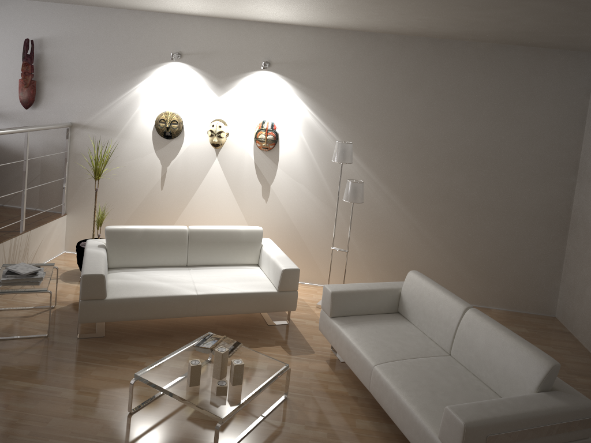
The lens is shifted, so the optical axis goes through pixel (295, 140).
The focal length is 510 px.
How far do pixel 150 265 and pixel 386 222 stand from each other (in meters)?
2.48

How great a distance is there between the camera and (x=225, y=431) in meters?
3.08

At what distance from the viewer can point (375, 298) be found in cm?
407

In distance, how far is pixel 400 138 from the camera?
5.38 metres

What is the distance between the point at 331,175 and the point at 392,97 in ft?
3.47

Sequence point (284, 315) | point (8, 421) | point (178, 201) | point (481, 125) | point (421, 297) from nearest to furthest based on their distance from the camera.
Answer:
point (8, 421) → point (421, 297) → point (284, 315) → point (481, 125) → point (178, 201)

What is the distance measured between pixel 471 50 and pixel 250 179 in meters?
2.71

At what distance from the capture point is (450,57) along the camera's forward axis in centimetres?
526

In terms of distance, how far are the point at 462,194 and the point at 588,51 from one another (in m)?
1.90

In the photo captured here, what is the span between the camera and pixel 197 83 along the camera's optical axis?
5.51 meters

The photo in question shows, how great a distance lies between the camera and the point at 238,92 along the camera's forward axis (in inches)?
216

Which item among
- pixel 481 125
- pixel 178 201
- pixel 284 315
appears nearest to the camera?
pixel 284 315

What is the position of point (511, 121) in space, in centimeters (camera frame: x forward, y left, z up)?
(526, -225, 20)

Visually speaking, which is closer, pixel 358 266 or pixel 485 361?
pixel 485 361

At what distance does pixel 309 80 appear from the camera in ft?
17.7

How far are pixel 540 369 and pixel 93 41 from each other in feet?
16.8

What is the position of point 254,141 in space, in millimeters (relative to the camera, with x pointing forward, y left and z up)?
(5513, 450, -4)

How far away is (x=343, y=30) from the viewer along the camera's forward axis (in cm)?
533

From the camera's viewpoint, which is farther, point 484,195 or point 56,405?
point 484,195

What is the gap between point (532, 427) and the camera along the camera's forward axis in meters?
2.61

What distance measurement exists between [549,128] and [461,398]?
128 inches

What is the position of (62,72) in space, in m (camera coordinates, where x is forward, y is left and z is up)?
(5.63, 2.60, 0.76)

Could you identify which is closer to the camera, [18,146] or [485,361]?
[485,361]
